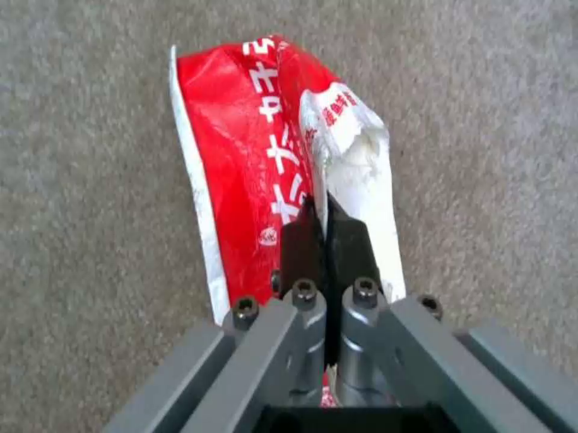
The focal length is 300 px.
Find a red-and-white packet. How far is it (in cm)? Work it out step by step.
Location: (274, 131)
Endpoints: (191, 185), (388, 159)
Size in the image = √((388 − 191)² + (185 − 159)²) = 199 px
Physical size ≈ 10.3 cm
Distance from the camera = focal length × physical size ÷ size in the image = 300 × 10.3 ÷ 199 = 15.5 cm
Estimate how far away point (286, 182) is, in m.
0.149
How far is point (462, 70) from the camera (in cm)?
18.6
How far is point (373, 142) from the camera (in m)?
0.149
